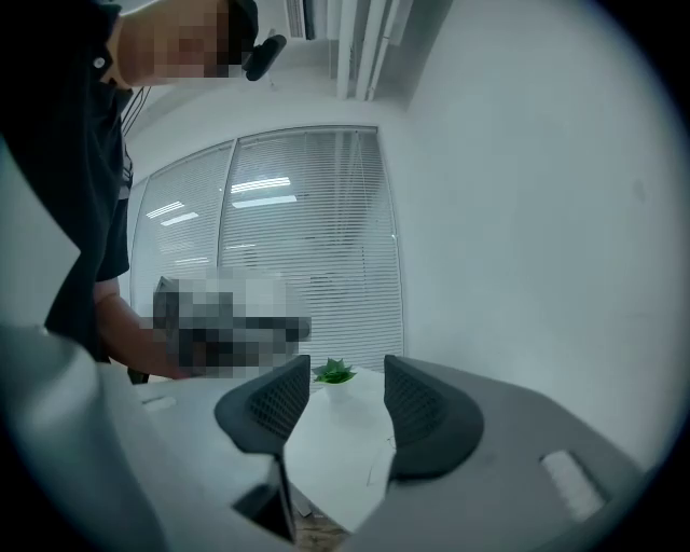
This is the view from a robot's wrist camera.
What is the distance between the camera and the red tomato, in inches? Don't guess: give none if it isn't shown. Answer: none
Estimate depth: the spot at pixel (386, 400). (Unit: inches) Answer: 3in
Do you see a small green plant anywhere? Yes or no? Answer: yes
